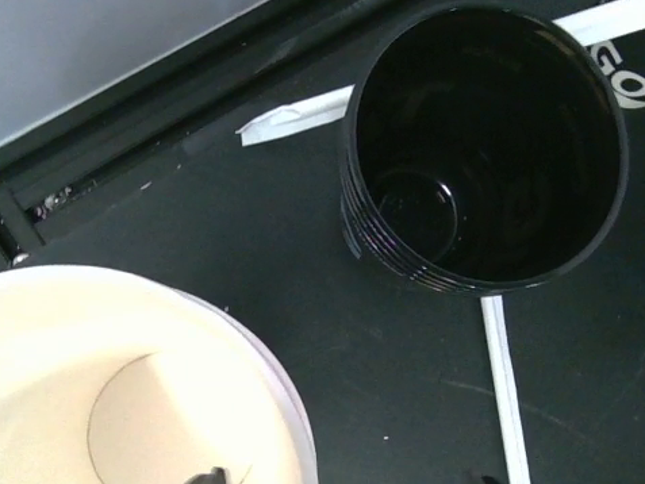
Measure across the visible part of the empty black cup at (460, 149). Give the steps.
Physical size ≈ 8.8 cm
Opposite edges: (346, 140), (626, 162)
Size in the image = √((626 - 346)² + (162 - 140)²) = 281 px
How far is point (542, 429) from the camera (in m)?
0.270
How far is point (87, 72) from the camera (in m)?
0.266
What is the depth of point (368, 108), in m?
0.178
